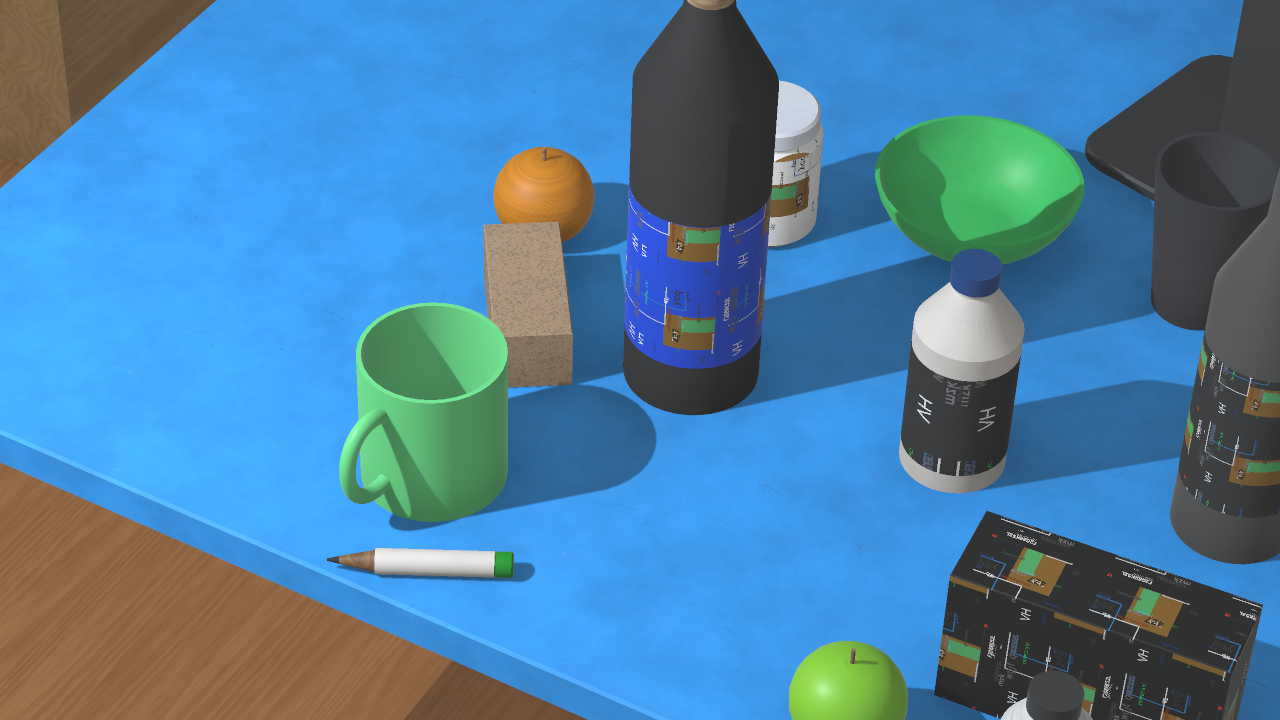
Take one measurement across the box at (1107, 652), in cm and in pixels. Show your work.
Real span ≈ 17.3 cm
Endpoints: (947, 599), (1241, 697)
Span in the image = √((1241 - 947)² + (697 - 599)²) = 310 px
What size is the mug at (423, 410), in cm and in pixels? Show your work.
Real span ≈ 13.4 cm
Endpoints: (423, 303), (423, 521)
Span in the image = 521 - 303 = 218 px
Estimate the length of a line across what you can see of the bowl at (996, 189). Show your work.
Real span ≈ 13.9 cm
Endpoints: (877, 183), (1083, 195)
Span in the image = √((1083 - 877)² + (195 - 183)²) = 206 px
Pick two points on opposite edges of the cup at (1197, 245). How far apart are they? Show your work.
Real span ≈ 13.0 cm
Endpoints: (1177, 326), (1225, 134)
Span in the image = √((1225 - 1177)² + (326 - 134)²) = 198 px
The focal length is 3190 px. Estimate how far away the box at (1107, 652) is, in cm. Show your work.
Distance = focal length × real span / span in the image = 3190 × 17.3 / 310 = 178.0 cm
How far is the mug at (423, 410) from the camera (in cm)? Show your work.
Distance = focal length × real span / span in the image = 3190 × 13.4 / 218 = 196.1 cm
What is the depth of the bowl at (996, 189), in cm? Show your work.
Distance = focal length × real span / span in the image = 3190 × 13.9 / 206 = 215.2 cm
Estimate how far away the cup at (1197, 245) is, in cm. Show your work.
Distance = focal length × real span / span in the image = 3190 × 13.0 / 198 = 209.4 cm
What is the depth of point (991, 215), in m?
2.185
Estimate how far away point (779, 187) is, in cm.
211.7
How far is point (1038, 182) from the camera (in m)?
2.187
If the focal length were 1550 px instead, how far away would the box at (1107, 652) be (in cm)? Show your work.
Distance = focal length × real span / span in the image = 1550 × 17.3 / 310 = 86.5 cm
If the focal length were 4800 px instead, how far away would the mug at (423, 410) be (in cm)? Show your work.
Distance = focal length × real span / span in the image = 4800 × 13.4 / 218 = 295.0 cm
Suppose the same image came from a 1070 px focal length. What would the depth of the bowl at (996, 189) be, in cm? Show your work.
Distance = focal length × real span / span in the image = 1070 × 13.9 / 206 = 72.2 cm
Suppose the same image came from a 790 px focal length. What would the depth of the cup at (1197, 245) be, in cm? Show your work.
Distance = focal length × real span / span in the image = 790 × 13.0 / 198 = 51.9 cm
